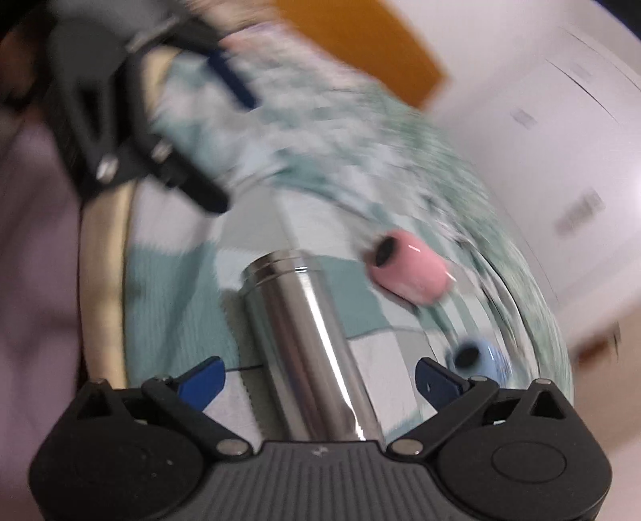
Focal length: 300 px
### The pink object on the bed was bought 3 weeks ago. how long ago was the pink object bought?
It was bought 3 weeks ago.

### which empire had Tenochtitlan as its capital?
The Aztec Empire

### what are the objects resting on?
They're on a bed with a green, white and grey checked cover.

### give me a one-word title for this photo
Bedroom

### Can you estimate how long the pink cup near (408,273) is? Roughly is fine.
12 centimetres

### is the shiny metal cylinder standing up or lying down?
It looks like it's lying on its side.

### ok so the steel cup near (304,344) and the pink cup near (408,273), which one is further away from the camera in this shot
The pink cup

